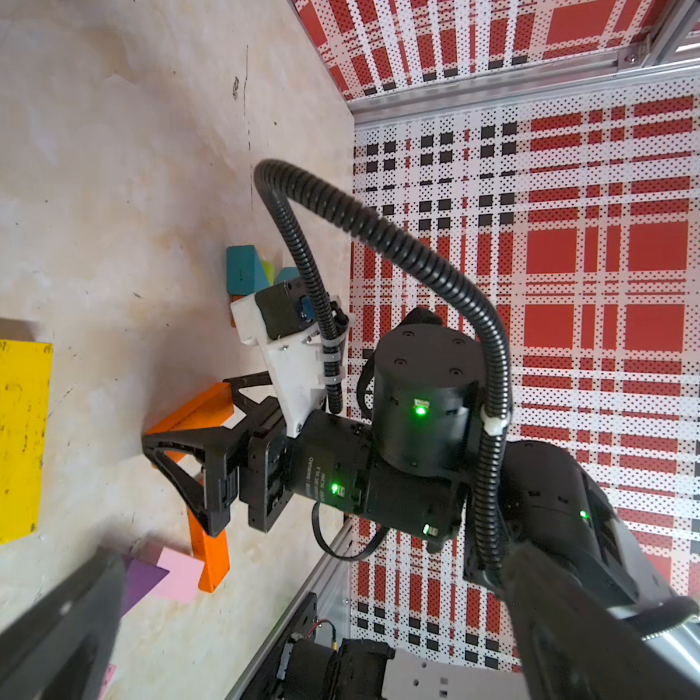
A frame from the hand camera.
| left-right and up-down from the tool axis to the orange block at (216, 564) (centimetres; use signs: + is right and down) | [-8, 22] |
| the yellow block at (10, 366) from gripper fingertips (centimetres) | 17 |
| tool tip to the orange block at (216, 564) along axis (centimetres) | 16 |
